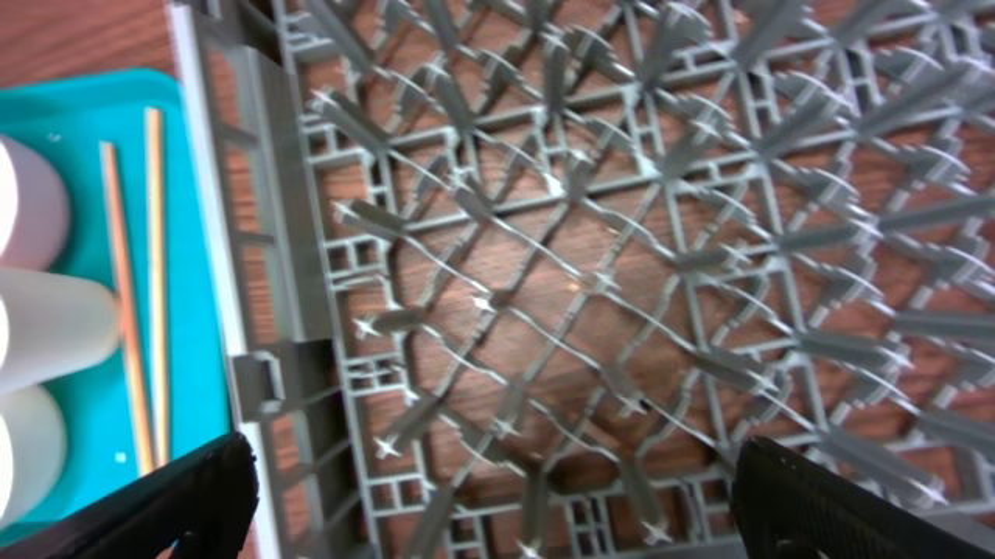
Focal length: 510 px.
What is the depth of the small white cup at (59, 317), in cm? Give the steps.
Physical size: about 5.8 cm
Opposite edges: (59, 275), (59, 374)
Apparent size = 374 - 275 = 99 px
Depth = focal length * physical size / apparent size = 510 * 5.8 / 99 = 29.9 cm
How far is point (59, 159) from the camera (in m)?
0.34
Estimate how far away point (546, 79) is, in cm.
24.7
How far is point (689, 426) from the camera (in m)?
0.28
